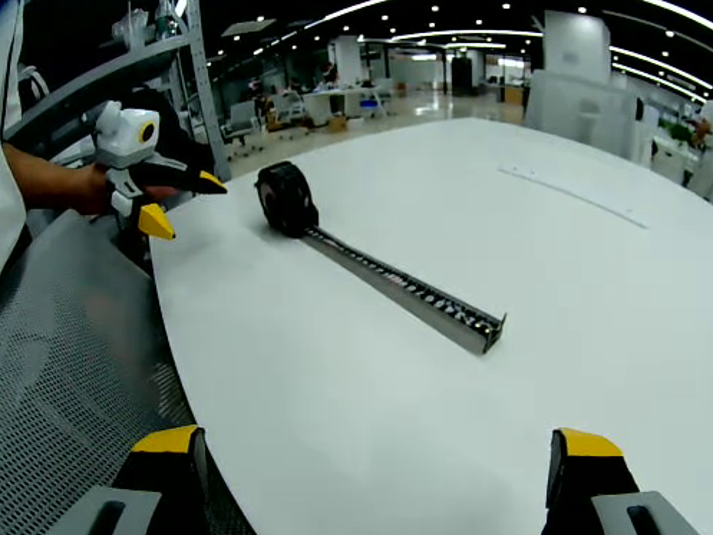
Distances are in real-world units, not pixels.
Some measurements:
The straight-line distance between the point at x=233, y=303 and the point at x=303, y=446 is 17.4 cm.
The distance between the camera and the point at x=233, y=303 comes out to 28.3 cm.
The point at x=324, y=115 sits 457.6 cm from the camera.
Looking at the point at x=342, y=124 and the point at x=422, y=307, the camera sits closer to the point at x=422, y=307.
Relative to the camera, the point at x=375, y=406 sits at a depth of 16.8 cm.
